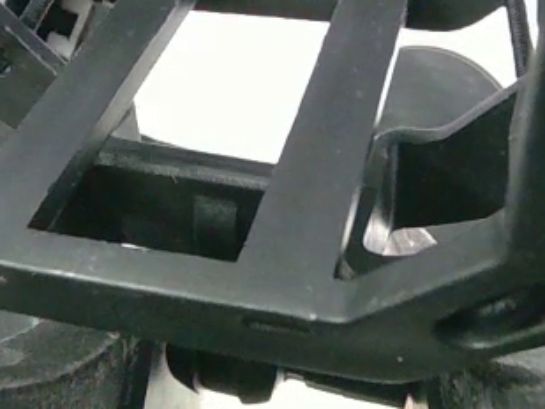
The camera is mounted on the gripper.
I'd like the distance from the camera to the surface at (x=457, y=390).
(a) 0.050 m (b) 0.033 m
b
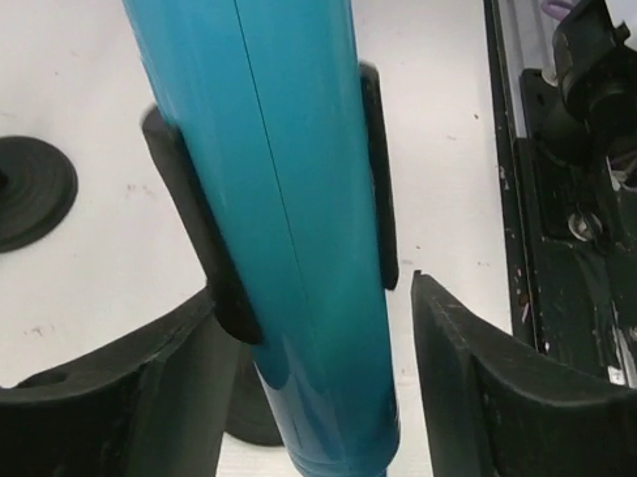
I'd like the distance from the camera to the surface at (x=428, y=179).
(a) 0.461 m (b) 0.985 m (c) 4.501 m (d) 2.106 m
a
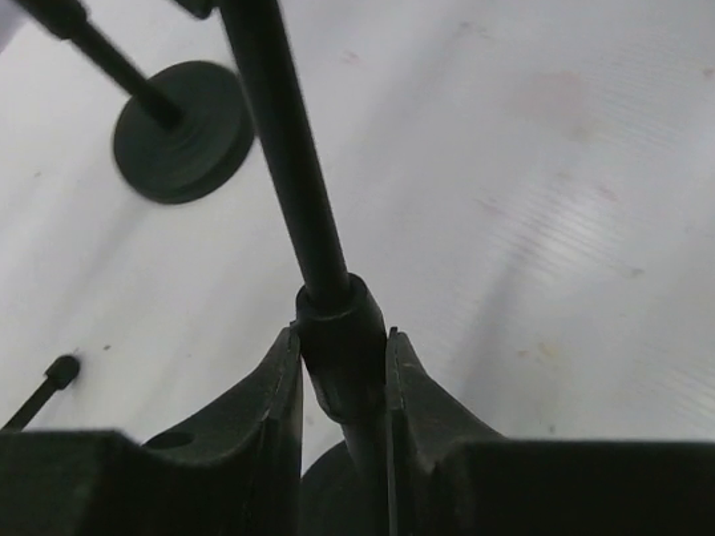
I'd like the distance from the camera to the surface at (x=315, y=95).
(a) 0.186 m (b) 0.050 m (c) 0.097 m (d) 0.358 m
d
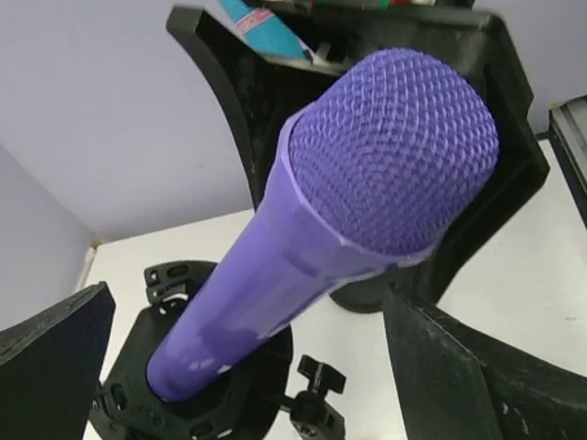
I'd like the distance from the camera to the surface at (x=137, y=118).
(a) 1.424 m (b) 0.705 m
b
